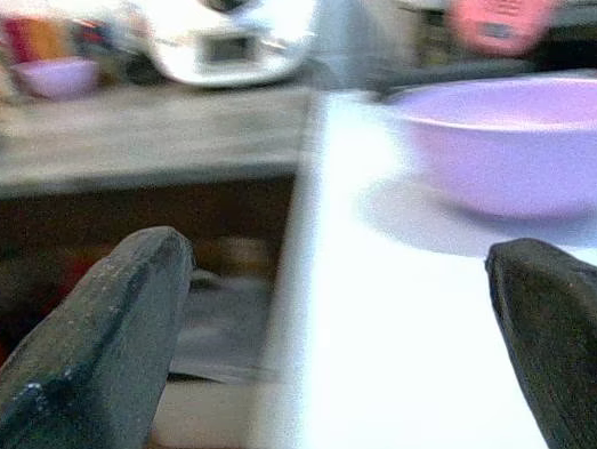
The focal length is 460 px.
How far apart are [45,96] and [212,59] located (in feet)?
1.255

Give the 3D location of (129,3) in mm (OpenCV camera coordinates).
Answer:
(-375, -488, 1027)

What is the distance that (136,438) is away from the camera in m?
0.073

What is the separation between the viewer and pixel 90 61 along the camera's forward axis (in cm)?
101.2

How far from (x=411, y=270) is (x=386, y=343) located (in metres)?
0.058

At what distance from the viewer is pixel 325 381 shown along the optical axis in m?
0.166

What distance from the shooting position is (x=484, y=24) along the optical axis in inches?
25.98

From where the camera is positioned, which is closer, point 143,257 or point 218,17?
point 143,257

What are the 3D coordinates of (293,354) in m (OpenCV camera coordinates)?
(-0.002, 0.051, 0.182)

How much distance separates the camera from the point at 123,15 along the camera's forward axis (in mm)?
1005

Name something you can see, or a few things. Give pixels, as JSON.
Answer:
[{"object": "lilac bowl", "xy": [532, 141]}]

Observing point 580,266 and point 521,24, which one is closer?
point 580,266

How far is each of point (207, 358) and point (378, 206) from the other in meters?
0.661

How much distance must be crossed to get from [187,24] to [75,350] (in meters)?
0.867

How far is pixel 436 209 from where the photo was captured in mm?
292

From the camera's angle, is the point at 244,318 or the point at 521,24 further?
the point at 244,318

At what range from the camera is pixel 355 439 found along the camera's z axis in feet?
0.464

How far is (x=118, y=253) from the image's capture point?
0.272ft
